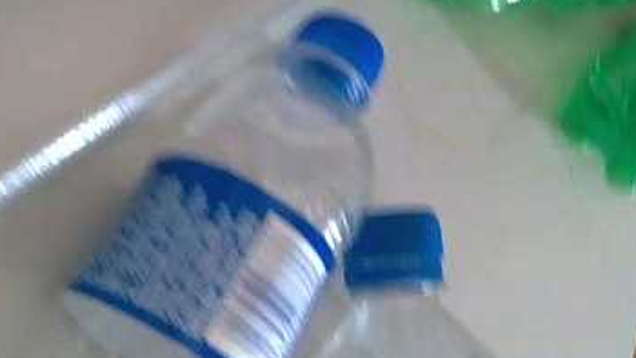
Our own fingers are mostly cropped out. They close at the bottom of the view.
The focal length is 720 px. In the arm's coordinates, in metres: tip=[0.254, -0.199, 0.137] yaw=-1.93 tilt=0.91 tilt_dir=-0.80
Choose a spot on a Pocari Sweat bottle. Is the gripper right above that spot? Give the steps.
Pocari Sweat bottle: at (140, 346)
Going straight down, the gripper lands at: (111, 341)
Offset right in the image ≈ 0.005 m
Offset up in the image ≈ -0.001 m
Image right, in the arm's axes = (cos(yaw), sin(yaw)) = (cos(-1.93), sin(-1.93)) = (-0.352, -0.936)
Image up, in the arm's axes = (-sin(yaw), cos(yaw)) = (0.936, -0.352)
Move = offset right × image right + offset up × image up = 0.005 × (-0.352, -0.936) + (-0.001) × (0.936, -0.352) = (-0.003, -0.004) m
Target = tip + move = (0.254, -0.199) + (-0.003, -0.004) = (0.251, -0.203) m
Length of the move = √((-0.003)² + (-0.004)²) = 0.005 m
Lined up (within 0.02 m)? 0.005 < 0.02, so yes
